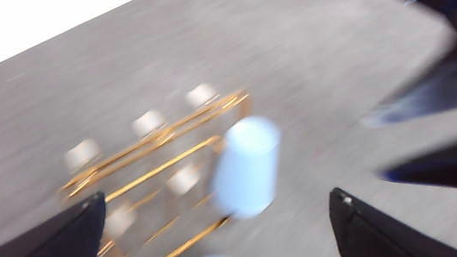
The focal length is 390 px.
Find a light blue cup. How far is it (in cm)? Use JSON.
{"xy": [245, 175], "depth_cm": 46.7}
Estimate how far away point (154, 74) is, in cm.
72.7
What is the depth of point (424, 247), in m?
0.09
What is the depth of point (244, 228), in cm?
54.6
